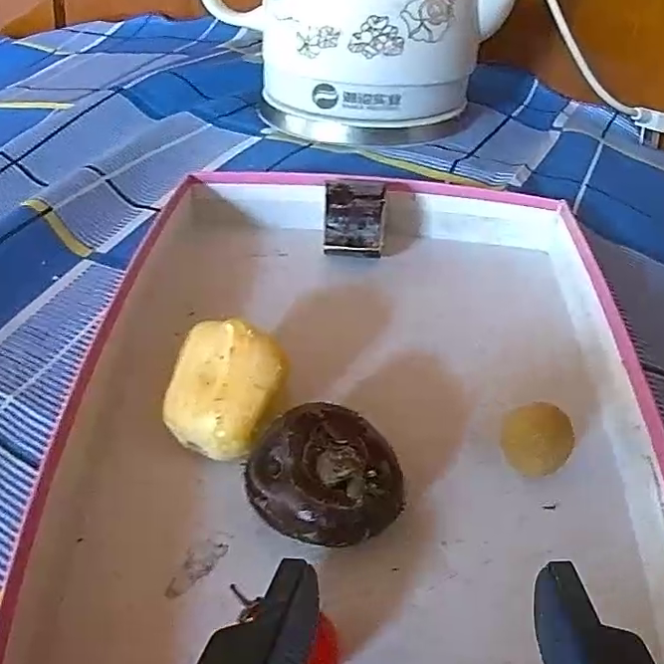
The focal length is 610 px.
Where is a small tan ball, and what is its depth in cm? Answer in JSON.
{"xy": [536, 438], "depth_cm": 19.6}
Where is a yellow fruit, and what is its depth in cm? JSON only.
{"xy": [225, 388], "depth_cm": 18.3}
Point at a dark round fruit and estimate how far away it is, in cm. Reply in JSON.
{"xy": [325, 473], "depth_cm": 16.8}
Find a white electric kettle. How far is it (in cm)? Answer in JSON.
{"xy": [374, 15], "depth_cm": 30.8}
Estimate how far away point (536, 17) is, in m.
0.451
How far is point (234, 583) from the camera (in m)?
0.166
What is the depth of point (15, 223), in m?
0.243
